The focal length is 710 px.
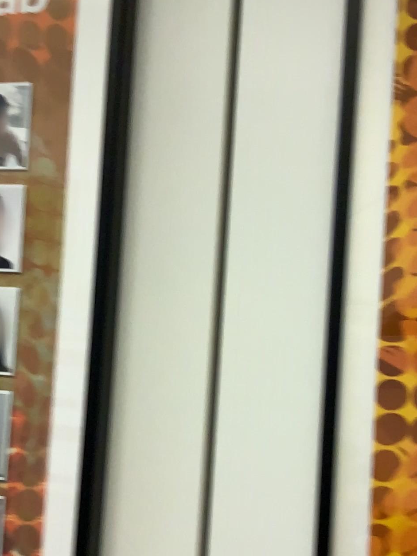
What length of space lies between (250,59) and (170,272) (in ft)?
0.63

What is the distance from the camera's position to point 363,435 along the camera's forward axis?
525mm

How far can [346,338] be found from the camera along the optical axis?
0.54 meters

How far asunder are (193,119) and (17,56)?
0.17m

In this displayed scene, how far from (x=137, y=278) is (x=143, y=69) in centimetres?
18

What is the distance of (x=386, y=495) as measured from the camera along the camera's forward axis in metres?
0.51

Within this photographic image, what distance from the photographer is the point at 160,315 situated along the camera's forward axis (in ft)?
1.96

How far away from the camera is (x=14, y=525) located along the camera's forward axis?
1.97 ft

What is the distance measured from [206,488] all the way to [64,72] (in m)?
0.38

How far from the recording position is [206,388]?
1.91 feet

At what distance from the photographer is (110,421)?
61cm

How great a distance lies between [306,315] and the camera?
0.57 meters

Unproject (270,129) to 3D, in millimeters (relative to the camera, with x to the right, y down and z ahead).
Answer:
(51, -124, 596)

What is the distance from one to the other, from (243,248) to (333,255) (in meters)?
0.07

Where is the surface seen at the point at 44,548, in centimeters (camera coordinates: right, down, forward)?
(-14, 22, 58)

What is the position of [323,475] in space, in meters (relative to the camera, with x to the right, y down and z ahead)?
(0.09, 0.15, 0.53)

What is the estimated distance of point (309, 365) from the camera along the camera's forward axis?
0.56 m
